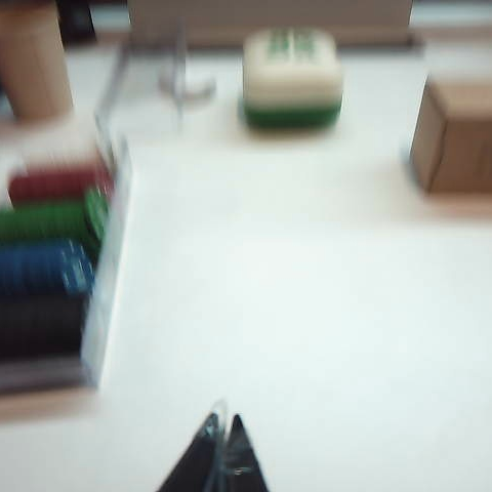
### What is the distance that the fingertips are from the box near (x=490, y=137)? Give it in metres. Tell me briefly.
The distance separating the box near (x=490, y=137) from the fingertips is 0.284 m.

